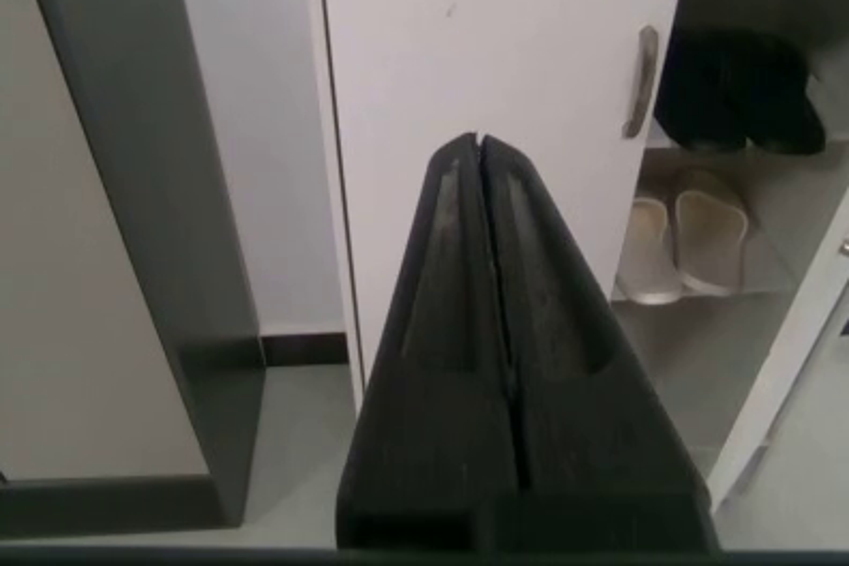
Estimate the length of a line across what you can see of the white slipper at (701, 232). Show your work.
True size ≈ 8.3 cm
Endpoints: (676, 232), (747, 232)
Size in pixels = 747 - 676 = 71 px
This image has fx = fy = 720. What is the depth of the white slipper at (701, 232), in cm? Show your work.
Depth = focal length × true size / size in pixels = 720 × 8.3 / 71 = 84.2 cm
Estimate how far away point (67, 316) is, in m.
0.661
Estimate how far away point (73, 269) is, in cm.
62.3
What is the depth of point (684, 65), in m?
0.717
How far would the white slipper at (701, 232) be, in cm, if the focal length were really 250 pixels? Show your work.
Depth = focal length × true size / size in pixels = 250 × 8.3 / 71 = 29.2 cm
